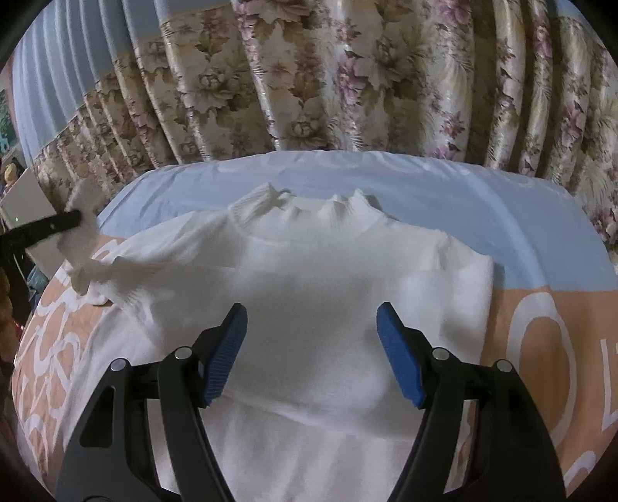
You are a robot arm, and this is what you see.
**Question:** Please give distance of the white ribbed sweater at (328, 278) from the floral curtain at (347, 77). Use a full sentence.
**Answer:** distance from the white ribbed sweater at (328, 278) to the floral curtain at (347, 77) is roughly 41 centimeters

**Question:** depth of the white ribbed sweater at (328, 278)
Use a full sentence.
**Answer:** Along the camera's viewing axis, the white ribbed sweater at (328, 278) is 20 centimeters out.

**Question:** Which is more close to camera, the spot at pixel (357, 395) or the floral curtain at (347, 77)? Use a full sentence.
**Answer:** Between the spot at pixel (357, 395) and the floral curtain at (347, 77), the one closer to the camera is the spot at pixel (357, 395).

